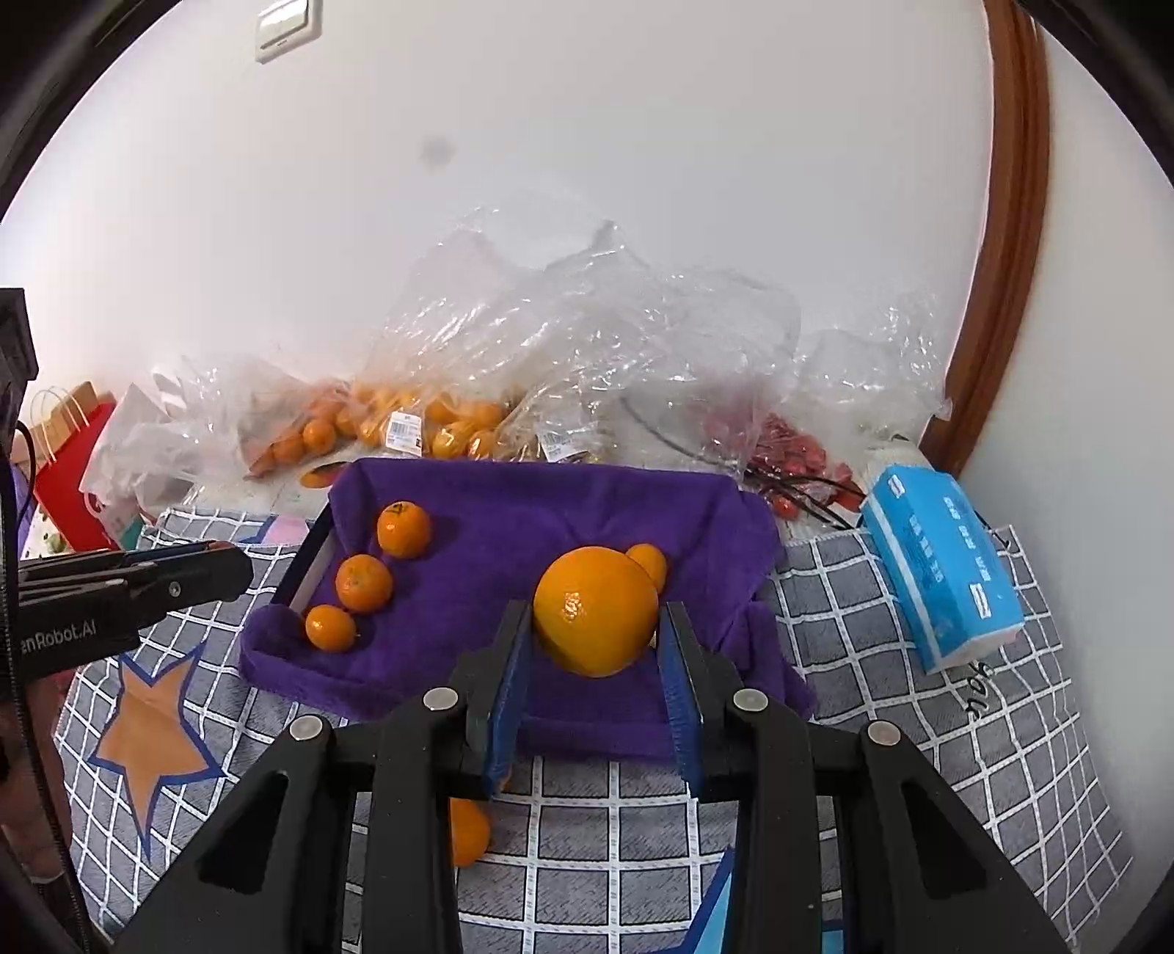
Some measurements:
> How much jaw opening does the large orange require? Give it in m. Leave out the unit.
0.031
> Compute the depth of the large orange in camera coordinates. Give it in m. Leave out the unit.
0.105
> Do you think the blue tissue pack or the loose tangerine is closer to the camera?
loose tangerine
